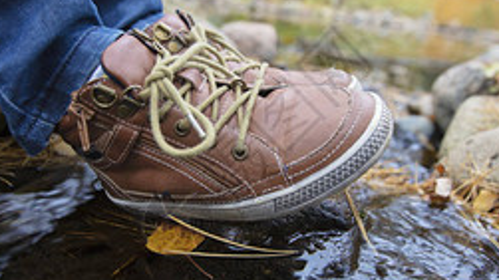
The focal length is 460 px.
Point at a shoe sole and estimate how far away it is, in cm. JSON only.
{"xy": [291, 193], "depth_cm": 28.9}
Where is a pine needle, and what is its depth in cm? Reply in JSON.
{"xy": [229, 241], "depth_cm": 29.8}
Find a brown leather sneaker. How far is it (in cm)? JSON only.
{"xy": [217, 128], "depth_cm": 29.1}
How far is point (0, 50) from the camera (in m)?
0.278
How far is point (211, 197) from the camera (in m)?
0.297
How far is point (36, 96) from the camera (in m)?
0.285
